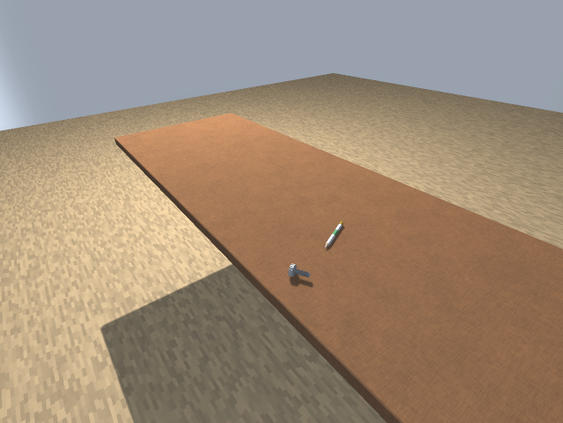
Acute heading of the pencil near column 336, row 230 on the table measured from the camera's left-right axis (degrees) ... 62
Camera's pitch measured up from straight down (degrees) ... 58
